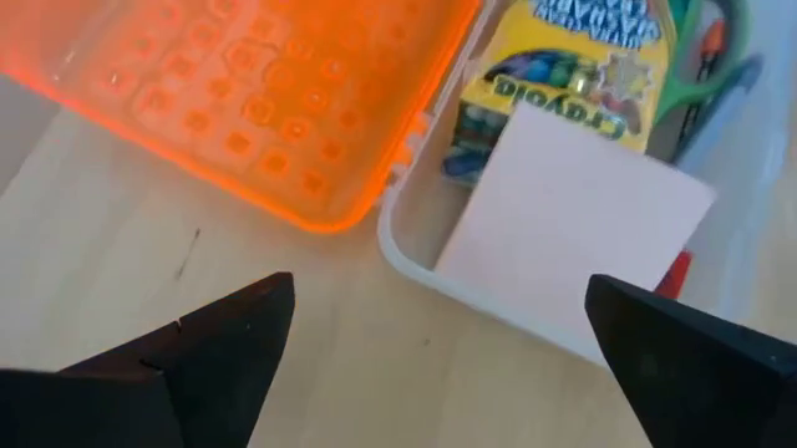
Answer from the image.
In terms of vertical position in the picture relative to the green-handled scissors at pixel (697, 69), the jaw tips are further down.
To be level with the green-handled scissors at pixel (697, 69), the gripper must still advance 0.12 metres.
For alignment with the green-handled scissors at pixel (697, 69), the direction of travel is right.
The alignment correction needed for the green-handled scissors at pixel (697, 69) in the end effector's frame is 0.14 metres right and 0.06 metres up.
